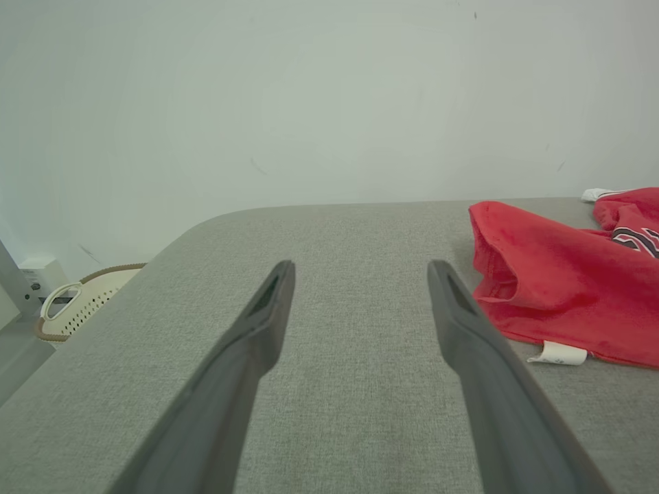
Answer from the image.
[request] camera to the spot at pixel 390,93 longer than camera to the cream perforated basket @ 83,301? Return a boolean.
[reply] false
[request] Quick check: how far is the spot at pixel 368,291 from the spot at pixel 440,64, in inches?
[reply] ~16.4 inches
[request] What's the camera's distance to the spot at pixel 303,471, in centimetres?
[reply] Roughly 17.4 centimetres.
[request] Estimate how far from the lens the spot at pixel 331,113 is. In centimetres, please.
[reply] Roughly 55.7 centimetres from the viewpoint.
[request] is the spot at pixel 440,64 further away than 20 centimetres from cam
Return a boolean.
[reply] true
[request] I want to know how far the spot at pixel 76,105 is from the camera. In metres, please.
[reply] The camera is 0.614 metres from the spot at pixel 76,105.
